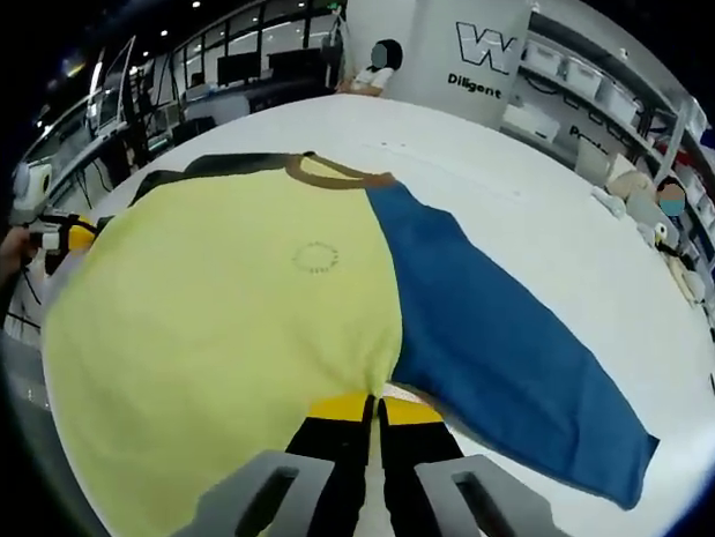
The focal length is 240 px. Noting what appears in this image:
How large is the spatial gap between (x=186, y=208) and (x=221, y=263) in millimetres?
118

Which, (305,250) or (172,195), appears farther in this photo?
(172,195)

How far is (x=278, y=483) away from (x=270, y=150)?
15.81 inches

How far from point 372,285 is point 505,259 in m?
0.14

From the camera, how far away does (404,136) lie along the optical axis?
419 millimetres

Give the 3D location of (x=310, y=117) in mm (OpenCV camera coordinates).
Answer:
(-118, -367, 503)

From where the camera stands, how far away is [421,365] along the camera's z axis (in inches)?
4.89

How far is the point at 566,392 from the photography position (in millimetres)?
110

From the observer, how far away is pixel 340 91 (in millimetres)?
1551

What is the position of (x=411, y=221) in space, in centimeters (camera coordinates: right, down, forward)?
(4.9, -4.3, 21.4)

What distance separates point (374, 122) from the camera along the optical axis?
479mm

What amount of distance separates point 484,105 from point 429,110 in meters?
1.69

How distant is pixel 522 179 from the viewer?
0.36 m

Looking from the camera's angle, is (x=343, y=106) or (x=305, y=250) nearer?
(x=305, y=250)

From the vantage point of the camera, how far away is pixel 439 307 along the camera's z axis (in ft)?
0.51

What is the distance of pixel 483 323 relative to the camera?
0.485ft

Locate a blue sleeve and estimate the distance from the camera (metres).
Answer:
(498, 341), 0.139 metres

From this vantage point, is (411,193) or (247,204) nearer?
(247,204)
